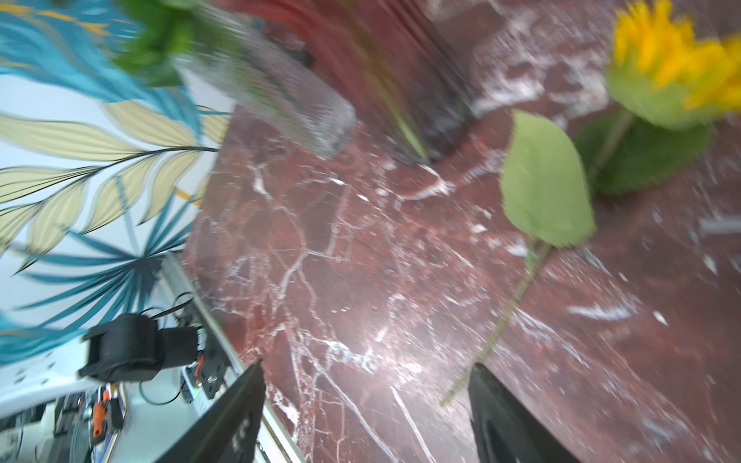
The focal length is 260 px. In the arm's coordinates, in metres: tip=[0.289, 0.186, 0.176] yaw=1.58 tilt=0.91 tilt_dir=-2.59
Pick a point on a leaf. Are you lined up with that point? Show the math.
Leaf: at (544, 180)
Spot straight below the gripper: (471, 338)
Gap right in the image: about 0.069 m
Gap up in the image: about 0.101 m
Image right, in the arm's axes = (cos(yaw), sin(yaw)) = (cos(1.58), sin(1.58)) = (-0.009, 1.000)
Image up, in the arm's axes = (-sin(yaw), cos(yaw)) = (-1.000, -0.009)
Move = gap right * image right + gap up * image up = 0.069 * (-0.009, 1.000) + 0.101 * (-1.000, -0.009) = (-0.102, 0.068) m
Goal = tip + move = (0.289, 0.186) + (-0.102, 0.068) = (0.187, 0.254) m
Distance to move = sqrt((-0.102)^2 + 0.068^2) = 0.123 m
Lined up (within 0.02 m)? 0.123 >= 0.02, so no
